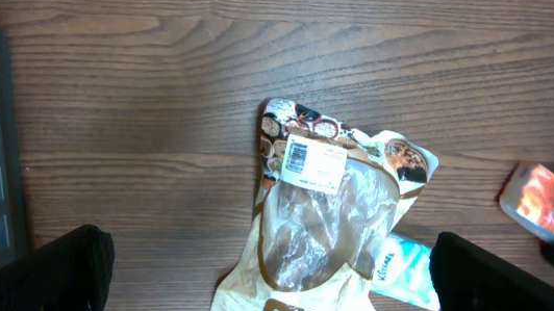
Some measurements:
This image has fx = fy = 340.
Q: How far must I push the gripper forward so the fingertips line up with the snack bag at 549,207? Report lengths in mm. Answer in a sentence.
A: In the gripper's forward direction, the gap from the tips to the snack bag at 549,207 measures 176 millimetres.
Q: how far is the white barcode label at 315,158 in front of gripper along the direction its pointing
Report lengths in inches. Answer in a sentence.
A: The approach depth from the fingertips to the white barcode label at 315,158 is about 6.3 inches.
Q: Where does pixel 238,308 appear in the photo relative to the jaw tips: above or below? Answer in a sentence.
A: Pixel 238,308 appears below the jaw tips in the photo.
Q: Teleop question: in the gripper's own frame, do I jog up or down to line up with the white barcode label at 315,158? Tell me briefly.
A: It's down in the gripper's frame.
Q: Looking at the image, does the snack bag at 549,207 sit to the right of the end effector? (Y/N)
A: Y
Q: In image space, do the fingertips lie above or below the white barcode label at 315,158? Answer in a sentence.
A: The fingertips appear below the white barcode label at 315,158 in the photo.
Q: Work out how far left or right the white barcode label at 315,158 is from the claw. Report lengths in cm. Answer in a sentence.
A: With respect to the gripper tips, the lateral displacement of the white barcode label at 315,158 is 3.7 centimetres to the right.
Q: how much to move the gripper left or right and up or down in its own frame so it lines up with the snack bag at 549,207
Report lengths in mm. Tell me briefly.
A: Shift 260 millimetres to the right and 132 millimetres down.
